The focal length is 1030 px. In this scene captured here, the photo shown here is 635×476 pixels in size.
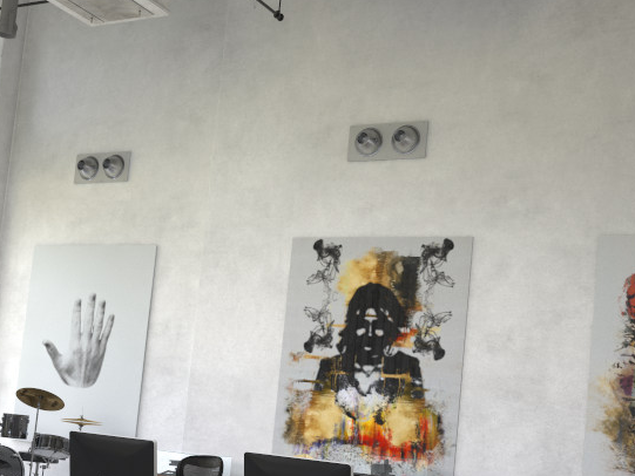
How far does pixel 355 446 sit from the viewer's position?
481 inches

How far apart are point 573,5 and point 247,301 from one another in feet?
17.2

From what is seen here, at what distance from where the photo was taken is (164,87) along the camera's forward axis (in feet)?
50.0

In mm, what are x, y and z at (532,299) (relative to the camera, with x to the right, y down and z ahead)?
(2372, 697, 11686)

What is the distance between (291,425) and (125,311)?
3.45 metres

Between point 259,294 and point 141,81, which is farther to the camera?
point 141,81

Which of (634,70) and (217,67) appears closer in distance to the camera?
(634,70)

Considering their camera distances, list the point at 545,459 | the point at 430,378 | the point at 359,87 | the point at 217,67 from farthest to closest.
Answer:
1. the point at 217,67
2. the point at 359,87
3. the point at 430,378
4. the point at 545,459

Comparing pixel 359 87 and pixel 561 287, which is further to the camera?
pixel 359 87

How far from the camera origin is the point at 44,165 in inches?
631

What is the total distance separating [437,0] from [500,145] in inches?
82.2

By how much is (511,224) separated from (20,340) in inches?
308

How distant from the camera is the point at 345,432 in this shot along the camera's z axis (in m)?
12.3

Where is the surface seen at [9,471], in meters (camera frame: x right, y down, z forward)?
(-3.96, 3.01, 12.82)

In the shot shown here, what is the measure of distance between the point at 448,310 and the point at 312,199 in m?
2.35

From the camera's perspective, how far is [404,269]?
12429mm

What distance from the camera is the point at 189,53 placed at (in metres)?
15.2

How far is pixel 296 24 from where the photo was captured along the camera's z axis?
13873 mm

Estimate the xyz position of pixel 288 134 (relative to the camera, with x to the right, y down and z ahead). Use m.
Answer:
(-0.39, -1.34, 13.58)

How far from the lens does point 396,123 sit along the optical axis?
42.2 feet

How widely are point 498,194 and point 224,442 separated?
459cm

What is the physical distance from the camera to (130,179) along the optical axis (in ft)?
49.8

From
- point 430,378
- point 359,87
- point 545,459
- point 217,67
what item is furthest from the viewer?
point 217,67
